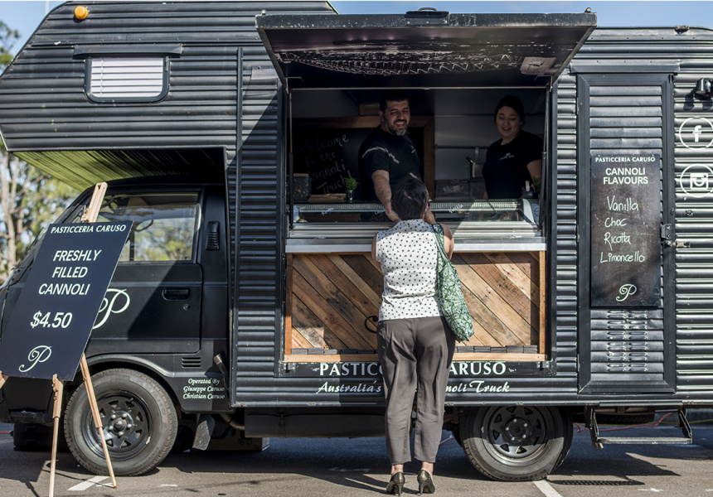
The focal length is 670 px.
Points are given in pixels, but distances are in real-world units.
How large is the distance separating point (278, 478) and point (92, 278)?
195 cm

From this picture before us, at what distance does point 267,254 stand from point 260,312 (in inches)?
16.0

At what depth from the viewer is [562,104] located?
4680 mm

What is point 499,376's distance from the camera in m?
4.57

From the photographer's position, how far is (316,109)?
6.27 metres

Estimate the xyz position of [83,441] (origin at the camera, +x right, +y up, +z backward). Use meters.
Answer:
(-1.95, -1.38, -4.79)

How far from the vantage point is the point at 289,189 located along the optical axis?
4824mm

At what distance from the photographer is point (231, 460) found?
5625 mm

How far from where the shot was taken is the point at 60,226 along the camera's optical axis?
4.79m

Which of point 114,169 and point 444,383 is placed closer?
point 444,383

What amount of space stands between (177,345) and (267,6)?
252 centimetres

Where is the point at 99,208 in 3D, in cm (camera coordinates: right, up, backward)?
(-185, 29, -484)

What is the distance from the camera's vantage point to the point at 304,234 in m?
4.76

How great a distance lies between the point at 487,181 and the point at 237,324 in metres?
2.36

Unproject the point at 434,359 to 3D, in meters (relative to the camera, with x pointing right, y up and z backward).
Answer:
(0.50, -0.72, -4.32)

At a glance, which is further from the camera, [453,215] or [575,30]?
[453,215]

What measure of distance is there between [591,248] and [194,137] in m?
2.88

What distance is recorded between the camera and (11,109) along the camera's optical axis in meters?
4.84

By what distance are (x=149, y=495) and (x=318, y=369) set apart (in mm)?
1353

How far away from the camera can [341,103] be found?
6312 mm

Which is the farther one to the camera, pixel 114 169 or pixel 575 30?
pixel 114 169
